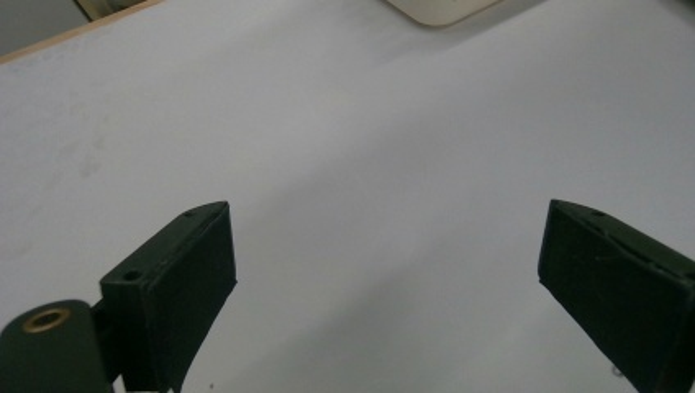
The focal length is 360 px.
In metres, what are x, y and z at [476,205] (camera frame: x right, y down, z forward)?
(0.061, 0.004, 0.168)

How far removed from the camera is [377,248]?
16.2 centimetres

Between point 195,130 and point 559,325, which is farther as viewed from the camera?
point 195,130

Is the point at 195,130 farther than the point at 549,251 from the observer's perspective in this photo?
Yes

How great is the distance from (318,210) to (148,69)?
19.5 centimetres

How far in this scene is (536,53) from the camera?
8.82 inches

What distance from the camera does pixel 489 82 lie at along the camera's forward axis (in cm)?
21.4

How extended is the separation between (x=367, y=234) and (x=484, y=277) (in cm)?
5.4

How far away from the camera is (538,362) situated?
12.8 centimetres

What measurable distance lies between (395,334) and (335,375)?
0.092 ft

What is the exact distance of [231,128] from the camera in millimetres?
220

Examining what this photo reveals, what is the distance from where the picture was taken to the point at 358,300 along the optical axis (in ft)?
0.492

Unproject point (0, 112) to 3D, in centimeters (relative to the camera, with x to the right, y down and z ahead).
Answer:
(-25.8, -6.3, 26.4)

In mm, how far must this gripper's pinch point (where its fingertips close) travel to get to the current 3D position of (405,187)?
70

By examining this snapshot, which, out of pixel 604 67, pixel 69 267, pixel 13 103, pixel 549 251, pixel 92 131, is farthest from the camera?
pixel 13 103

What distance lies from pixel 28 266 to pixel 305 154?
154 mm

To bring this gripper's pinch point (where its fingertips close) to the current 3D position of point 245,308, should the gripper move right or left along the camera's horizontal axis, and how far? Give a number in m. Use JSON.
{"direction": "left", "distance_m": 0.054}

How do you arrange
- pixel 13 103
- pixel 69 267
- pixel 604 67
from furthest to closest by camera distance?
pixel 13 103, pixel 604 67, pixel 69 267

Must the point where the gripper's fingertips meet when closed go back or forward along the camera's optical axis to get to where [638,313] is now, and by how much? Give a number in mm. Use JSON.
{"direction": "back", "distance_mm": 46}

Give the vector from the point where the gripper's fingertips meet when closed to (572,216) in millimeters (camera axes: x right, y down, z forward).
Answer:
(44, -3, -29)

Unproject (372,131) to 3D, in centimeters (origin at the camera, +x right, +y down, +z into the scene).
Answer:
(1.4, -3.7, 20.4)

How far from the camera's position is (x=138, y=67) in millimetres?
273

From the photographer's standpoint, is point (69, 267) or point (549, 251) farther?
point (69, 267)

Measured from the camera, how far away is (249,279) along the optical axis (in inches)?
6.37

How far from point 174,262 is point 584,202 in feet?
0.559

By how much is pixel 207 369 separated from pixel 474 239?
0.409 feet

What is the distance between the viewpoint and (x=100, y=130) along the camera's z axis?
0.236m
